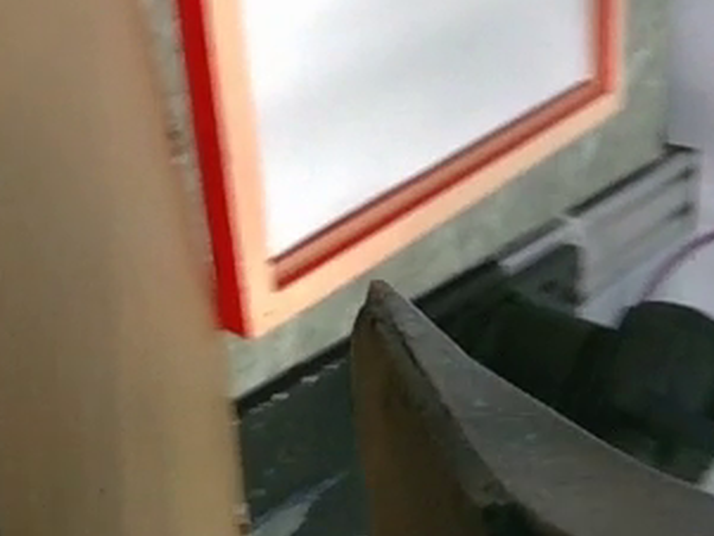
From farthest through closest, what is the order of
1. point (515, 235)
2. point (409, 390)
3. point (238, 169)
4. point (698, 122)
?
point (698, 122) → point (515, 235) → point (238, 169) → point (409, 390)

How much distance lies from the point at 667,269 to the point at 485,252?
27.7 centimetres

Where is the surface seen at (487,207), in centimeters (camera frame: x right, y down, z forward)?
(7.3, -3.6, 59.9)

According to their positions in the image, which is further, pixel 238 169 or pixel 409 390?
pixel 238 169

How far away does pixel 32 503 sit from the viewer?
0.337ft

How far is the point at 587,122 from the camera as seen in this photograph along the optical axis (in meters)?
0.634

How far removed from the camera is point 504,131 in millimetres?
581

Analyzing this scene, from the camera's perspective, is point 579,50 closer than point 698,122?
Yes

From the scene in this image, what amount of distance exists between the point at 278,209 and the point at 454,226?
0.499 feet

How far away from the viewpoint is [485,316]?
1.979 feet

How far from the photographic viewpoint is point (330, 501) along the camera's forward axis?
1.760ft

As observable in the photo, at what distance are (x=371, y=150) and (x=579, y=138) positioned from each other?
22.5 cm

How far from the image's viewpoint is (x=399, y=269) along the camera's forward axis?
0.544 meters

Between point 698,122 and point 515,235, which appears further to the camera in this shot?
point 698,122

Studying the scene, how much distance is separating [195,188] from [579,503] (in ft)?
1.139

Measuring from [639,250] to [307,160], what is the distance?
393 millimetres

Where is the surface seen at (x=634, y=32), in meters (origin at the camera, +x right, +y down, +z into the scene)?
(0.185, -0.160, 0.698)

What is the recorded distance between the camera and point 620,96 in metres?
0.660

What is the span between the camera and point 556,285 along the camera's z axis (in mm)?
676

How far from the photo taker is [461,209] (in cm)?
57.9

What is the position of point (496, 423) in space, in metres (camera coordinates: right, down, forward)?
(0.012, 0.014, 0.095)

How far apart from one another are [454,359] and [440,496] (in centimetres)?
2.8

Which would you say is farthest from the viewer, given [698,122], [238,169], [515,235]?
[698,122]
